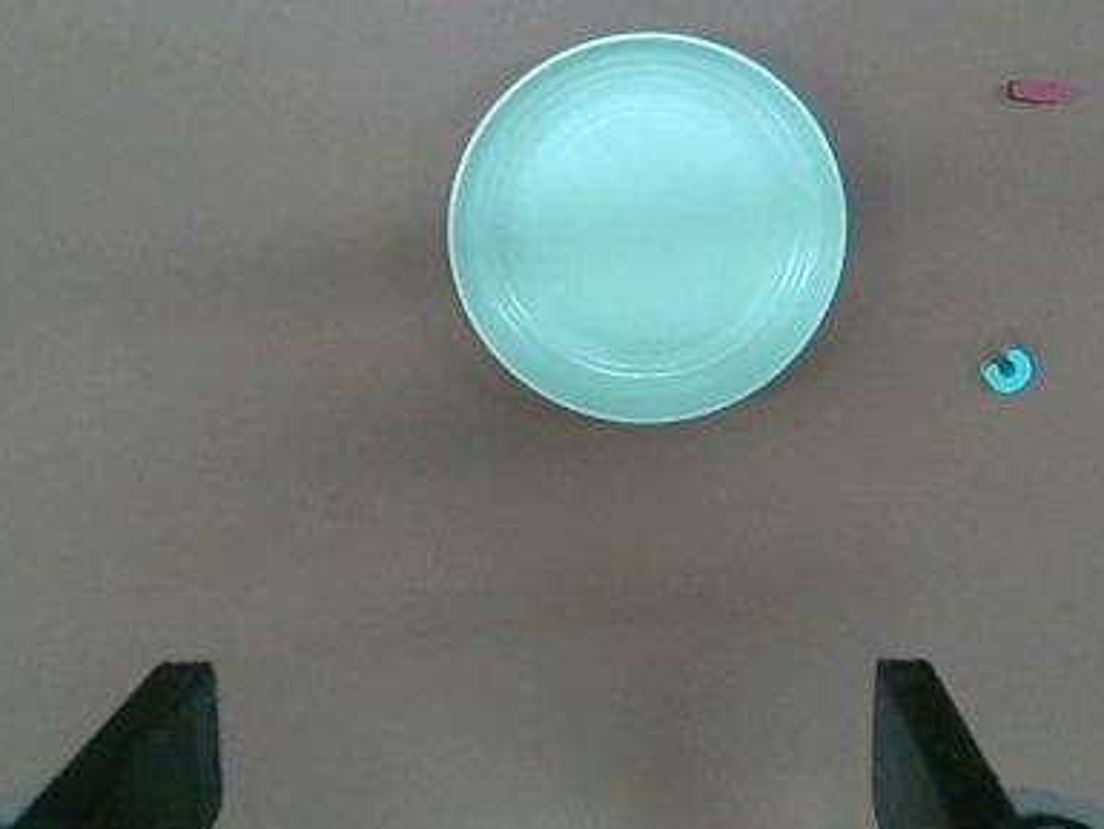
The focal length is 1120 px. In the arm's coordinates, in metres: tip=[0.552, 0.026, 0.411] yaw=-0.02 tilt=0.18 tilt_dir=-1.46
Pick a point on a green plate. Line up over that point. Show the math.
Green plate: pixel (646, 225)
Going straight down, the gripper lands at: (578, 170)
Offset right in the picture ≈ 0.035 m
Offset up in the picture ≈ -0.029 m
Picture right, in the arm's axes = (cos(yaw), sin(yaw)) = (cos(-0.02), sin(-0.02)) = (1.000, -0.020)
Picture up, in the arm's axes = (-sin(yaw), cos(yaw)) = (0.020, 1.000)
Move = offset right * picture right + offset up * picture up = 0.035 * (1.000, -0.020) + (-0.029) * (0.020, 1.000) = (0.034, -0.030) m
Target = tip + move = (0.552, 0.026) + (0.034, -0.030) = (0.586, -0.004) m
Length of the move = sqrt(0.034^2 + (-0.030)^2) = 0.045 m
Lined up before the move (within 0.02 m)? 0.045 >= 0.02, so no
